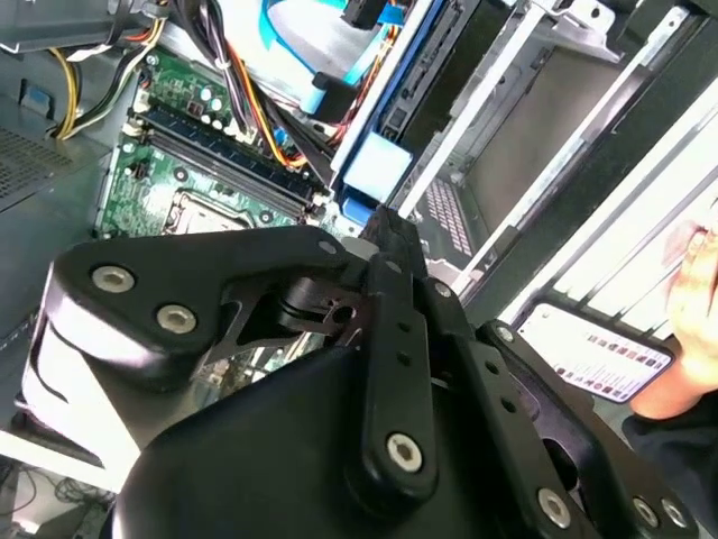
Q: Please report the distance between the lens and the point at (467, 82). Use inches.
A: 7.2 in.
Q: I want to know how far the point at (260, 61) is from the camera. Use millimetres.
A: Roughly 325 mm.
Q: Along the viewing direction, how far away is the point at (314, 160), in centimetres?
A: Looks like 27.7 cm.
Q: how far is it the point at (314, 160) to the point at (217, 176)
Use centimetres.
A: Straight line: 11.0 cm.
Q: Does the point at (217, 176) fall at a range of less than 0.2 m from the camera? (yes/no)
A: No
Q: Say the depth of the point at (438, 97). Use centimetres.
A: Depth: 18.7 cm.
